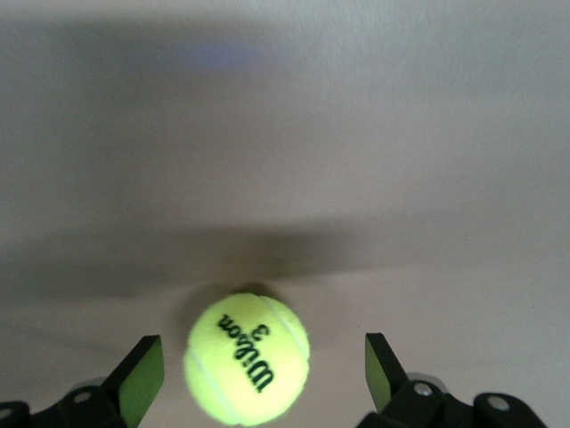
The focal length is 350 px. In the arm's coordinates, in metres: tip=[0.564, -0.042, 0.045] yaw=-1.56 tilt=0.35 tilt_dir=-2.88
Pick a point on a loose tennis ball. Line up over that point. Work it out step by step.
Loose tennis ball: pixel (248, 358)
Spot straight below the gripper: (263, 324)
Gap right in the picture ~ -0.008 m
Gap up in the picture ~ -0.009 m
Picture right, in the arm's axes = (cos(yaw), sin(yaw)) = (cos(-1.56), sin(-1.56)) = (0.011, -1.000)
Picture up, in the arm's axes = (-sin(yaw), cos(yaw)) = (1.000, 0.011)
Move = gap right * picture right + gap up * picture up = -0.008 * (0.011, -1.000) + (-0.009) * (1.000, 0.011) = (-0.009, 0.008) m
Goal = tip + move = (0.564, -0.042) + (-0.009, 0.008) = (0.555, -0.034) m
Length of the move = sqrt((-0.009)**2 + 0.008**2) = 0.012 m
Lined up before the move (within 0.02 m)? 0.012 < 0.02, so yes
